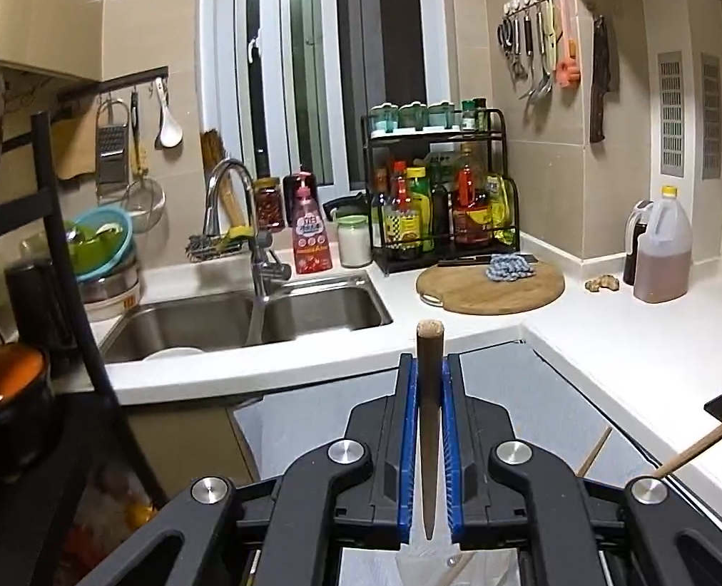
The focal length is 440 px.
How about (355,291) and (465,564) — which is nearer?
(465,564)

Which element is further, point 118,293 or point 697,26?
point 118,293

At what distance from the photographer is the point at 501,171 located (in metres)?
1.22

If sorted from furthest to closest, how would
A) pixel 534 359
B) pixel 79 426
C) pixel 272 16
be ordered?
pixel 272 16 → pixel 534 359 → pixel 79 426

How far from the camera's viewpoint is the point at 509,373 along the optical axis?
28.55 inches

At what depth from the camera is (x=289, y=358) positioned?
803mm

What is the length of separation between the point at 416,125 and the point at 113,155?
887mm

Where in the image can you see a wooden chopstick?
[429,435]

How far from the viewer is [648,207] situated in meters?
0.79

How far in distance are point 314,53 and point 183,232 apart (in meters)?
0.67

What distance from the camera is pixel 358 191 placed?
1348 mm

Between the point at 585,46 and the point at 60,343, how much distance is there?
1.23 m

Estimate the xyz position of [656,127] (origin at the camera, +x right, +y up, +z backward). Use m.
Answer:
(0.689, 0.388, -0.808)

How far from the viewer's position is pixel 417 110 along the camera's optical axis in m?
1.08

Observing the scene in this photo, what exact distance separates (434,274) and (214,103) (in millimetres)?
841

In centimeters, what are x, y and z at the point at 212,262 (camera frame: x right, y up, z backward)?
(-44.6, 8.3, -126.3)

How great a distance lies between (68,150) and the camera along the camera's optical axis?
1.05m

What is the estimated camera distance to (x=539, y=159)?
1.02 meters
